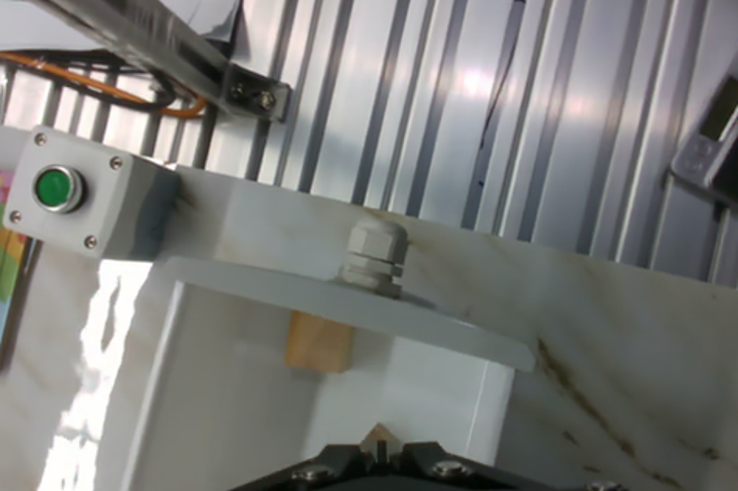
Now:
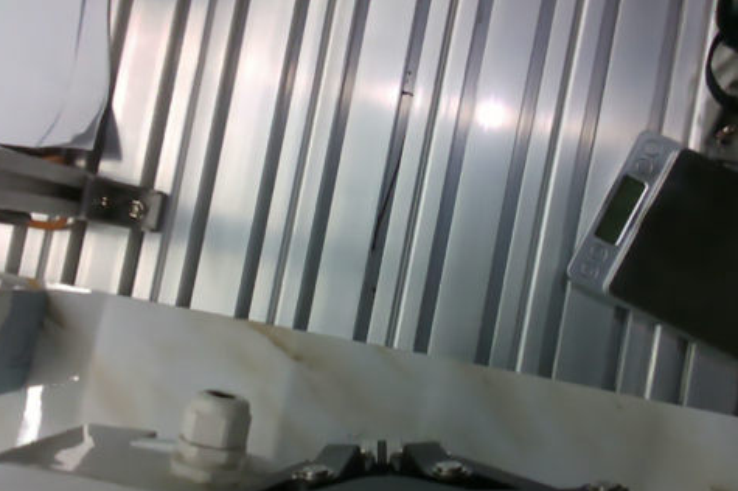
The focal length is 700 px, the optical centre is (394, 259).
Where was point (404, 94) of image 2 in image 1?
[517, 0]
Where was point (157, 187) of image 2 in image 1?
[283, 81]
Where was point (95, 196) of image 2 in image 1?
[232, 82]
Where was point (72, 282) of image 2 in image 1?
[202, 168]
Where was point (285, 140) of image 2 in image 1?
[403, 40]
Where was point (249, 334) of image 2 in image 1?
[364, 219]
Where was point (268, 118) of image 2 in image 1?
[388, 20]
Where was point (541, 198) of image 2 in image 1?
[646, 99]
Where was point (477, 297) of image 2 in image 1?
[581, 191]
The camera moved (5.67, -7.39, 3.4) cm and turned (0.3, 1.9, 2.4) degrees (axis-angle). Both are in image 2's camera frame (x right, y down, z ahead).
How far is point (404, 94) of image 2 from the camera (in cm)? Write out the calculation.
In image 1: (517, 0)
Lens distortion: small
Corrected for the turn = (517, 0) rotated by (-0.3, -1.9, -2.4) degrees = (482, 1)
Shift in y = 1 − 94 = -93 px
Pixels from centre = 1 − 259 = -258 px
Depth = (focal length × move down − pixels from centre × move ahead) ÷ shift = (700 × (-7.39) − (-258) × 3.4) ÷ (-93) = (-5173 − (-877.2)) ÷ (-93) = -4295.8 ÷ (-93) = 46.2 cm
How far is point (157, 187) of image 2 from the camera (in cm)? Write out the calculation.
In image 1: (283, 81)
Lens distortion: small
Corrected for the turn = (283, 81) rotated by (-0.3, -1.9, -2.4) degrees = (252, 89)
Shift in y = 89 − 187 = -98 px
Pixels from centre = 89 − 259 = -170 px
Depth = (focal length × move down − pixels from centre × move ahead) ÷ shift = (700 × (-7.39) − (-170) × 3.4) ÷ (-98) = (-5173 − (-578)) ÷ (-98) = -4595 ÷ (-98) = 46.9 cm
